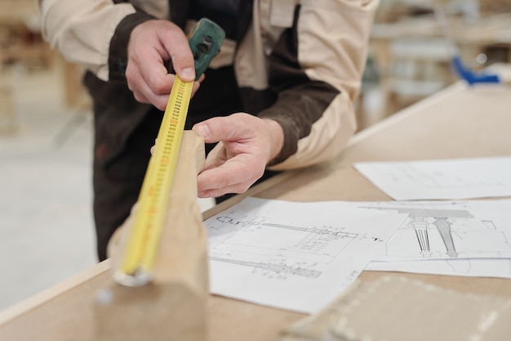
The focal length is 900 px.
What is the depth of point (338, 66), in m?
1.351
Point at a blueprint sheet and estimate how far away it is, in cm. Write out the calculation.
Location: (293, 250)
Edge pixels: (210, 262), (402, 222)
Size in pixels = √((402 - 210)² + (262 - 222)²) = 196 px
True size ≈ 22.2 cm
Depth = focal length · true size / size in pixels = 900 · 22.2 / 196 = 101.9 cm
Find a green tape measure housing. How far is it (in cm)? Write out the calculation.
Location: (205, 43)
Edge pixels: (197, 78), (210, 20)
Size in pixels = √((210 - 197)² + (78 - 20)²) = 59 px
True size ≈ 8.1 cm
Depth = focal length · true size / size in pixels = 900 · 8.1 / 59 = 123.6 cm
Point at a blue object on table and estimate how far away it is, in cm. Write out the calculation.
Location: (473, 74)
Edge pixels: (452, 65), (499, 82)
Size in pixels = √((499 - 452)² + (82 - 65)²) = 50 px
True size ≈ 11.8 cm
Depth = focal length · true size / size in pixels = 900 · 11.8 / 50 = 212.4 cm
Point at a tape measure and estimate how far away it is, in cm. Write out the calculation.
Location: (165, 165)
Edge pixels: (128, 285), (209, 20)
Size in pixels = √((209 - 128)² + (285 - 20)²) = 277 px
True size ≈ 26.9 cm
Depth = focal length · true size / size in pixels = 900 · 26.9 / 277 = 87.4 cm
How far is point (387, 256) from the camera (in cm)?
100.0
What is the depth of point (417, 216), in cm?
111.8
